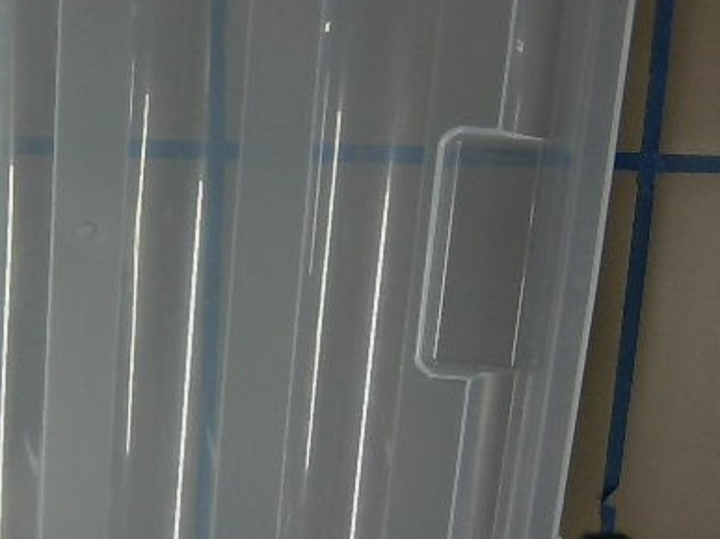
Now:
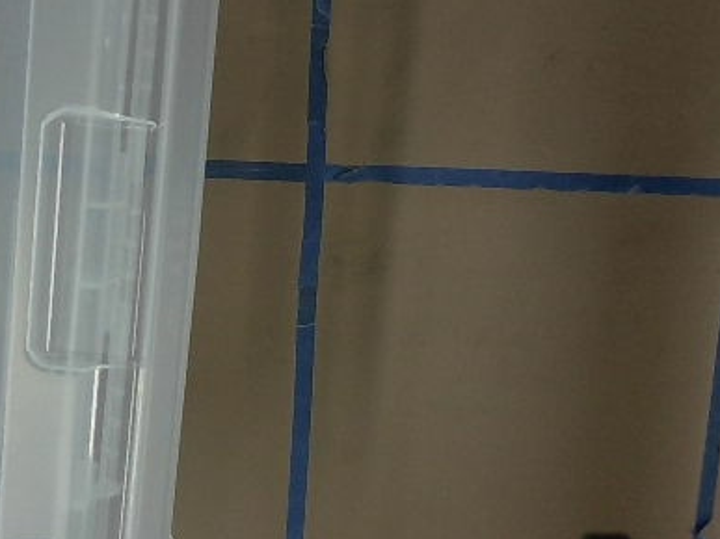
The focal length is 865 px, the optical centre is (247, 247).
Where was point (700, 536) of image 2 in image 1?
[607, 502]
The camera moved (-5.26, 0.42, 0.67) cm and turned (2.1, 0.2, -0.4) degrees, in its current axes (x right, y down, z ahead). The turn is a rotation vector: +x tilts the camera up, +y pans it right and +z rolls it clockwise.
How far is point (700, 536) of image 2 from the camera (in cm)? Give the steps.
In image 1: (607, 502)
Lens distortion: small
With the camera's turn undone = (607, 502) rotated by (-2.1, -0.2, 0.4) degrees = (606, 539)
Parallax in x = 606 - 700 = -94 px
Pixels from centre = 606 - 247 = 359 px
Depth = (focal length * move right - pixels from centre * move ahead) / parallax = (865 * (-5.26) - 359 * 0.67) / (-94) = (-4549.9 - 240.53) / (-94) = -4790.43 / (-94) = 51.0 cm
